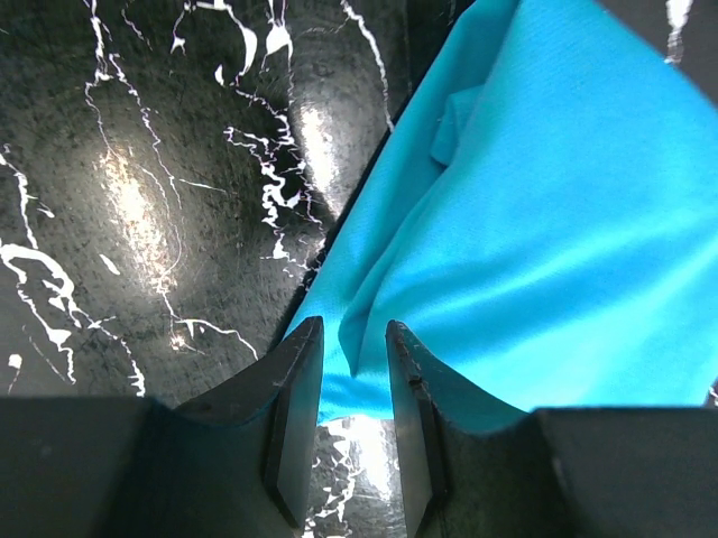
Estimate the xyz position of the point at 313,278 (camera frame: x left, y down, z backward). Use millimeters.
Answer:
(21, 2, -198)

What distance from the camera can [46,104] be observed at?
0.146 m

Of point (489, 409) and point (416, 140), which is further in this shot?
point (416, 140)

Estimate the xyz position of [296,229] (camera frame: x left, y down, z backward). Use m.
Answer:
(0.027, -0.019, -0.186)

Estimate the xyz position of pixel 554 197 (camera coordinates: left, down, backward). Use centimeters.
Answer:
(-6.9, -2.7, -15.4)

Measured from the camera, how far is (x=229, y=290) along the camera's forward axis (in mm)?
190

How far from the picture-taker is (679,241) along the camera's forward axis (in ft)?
0.553

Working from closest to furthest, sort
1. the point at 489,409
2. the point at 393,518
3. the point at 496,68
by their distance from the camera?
the point at 489,409 < the point at 496,68 < the point at 393,518

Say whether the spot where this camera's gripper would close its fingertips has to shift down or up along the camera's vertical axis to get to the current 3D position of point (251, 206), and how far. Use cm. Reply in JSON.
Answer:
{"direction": "up", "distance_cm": 4.6}

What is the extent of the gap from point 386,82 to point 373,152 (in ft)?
0.090

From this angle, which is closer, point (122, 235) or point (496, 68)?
point (496, 68)

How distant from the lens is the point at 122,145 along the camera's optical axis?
15.7 centimetres

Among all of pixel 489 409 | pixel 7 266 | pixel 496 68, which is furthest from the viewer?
pixel 7 266

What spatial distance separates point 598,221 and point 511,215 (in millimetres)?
34

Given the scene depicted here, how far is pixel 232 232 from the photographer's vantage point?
180 millimetres

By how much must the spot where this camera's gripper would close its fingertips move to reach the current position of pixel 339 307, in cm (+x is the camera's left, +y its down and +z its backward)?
(0.7, -0.5, -3.8)

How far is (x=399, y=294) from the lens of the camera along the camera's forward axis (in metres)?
0.165

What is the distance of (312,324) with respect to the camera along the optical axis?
0.131 meters

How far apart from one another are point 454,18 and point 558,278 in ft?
0.353

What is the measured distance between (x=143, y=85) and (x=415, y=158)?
0.102 metres

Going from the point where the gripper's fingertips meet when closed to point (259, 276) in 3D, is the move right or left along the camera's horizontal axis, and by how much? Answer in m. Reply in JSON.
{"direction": "left", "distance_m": 0.042}

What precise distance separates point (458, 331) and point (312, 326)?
6.5 centimetres

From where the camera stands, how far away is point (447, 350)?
169mm

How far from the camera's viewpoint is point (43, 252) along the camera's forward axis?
0.165 metres

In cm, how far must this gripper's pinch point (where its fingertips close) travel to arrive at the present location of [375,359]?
3.0

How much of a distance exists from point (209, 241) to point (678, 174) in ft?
0.591

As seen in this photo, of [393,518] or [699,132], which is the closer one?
[699,132]
